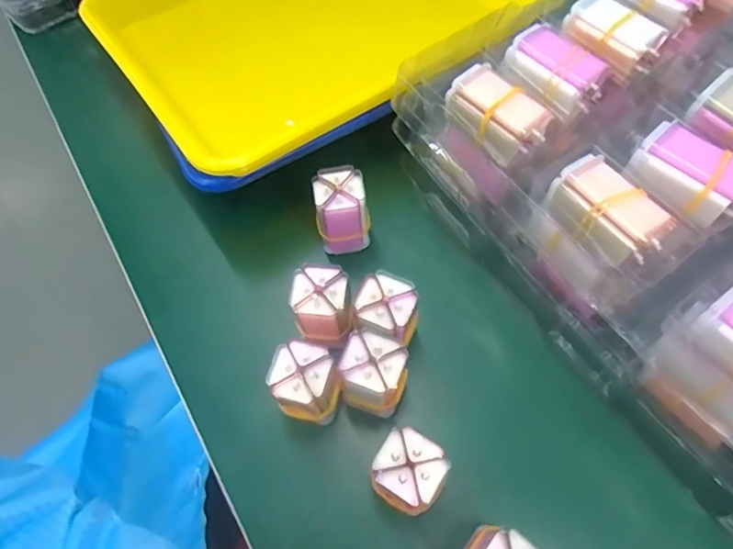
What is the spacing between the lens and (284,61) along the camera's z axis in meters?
0.63

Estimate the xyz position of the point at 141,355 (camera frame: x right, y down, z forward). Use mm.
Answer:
(-240, 87, 552)

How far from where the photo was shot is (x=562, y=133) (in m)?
0.34

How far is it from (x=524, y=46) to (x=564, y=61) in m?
0.03

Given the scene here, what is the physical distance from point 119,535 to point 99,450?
20.0 centimetres

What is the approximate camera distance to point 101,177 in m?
0.57

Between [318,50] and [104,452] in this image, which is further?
[318,50]

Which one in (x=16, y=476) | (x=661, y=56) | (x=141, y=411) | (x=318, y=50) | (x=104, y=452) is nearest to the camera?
(x=16, y=476)

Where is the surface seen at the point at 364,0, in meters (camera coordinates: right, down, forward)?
(-0.003, -0.321, 0.605)

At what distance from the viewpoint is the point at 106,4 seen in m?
0.43

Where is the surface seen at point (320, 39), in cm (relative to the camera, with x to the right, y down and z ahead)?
(-5.6, -28.4, 62.4)

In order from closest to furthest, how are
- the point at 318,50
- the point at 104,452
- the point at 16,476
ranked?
the point at 16,476 < the point at 104,452 < the point at 318,50

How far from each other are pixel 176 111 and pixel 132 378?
31.3 centimetres

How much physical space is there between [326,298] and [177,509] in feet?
0.72

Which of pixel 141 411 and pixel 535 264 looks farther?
pixel 141 411

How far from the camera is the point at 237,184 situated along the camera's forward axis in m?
0.38

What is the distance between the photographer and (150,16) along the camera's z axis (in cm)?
45.7

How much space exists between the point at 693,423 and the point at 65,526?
352 millimetres

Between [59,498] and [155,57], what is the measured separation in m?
0.41

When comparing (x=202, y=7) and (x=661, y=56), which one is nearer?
(x=661, y=56)

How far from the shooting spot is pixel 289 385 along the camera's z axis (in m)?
0.28

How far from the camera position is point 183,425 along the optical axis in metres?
0.46

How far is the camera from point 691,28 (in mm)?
361
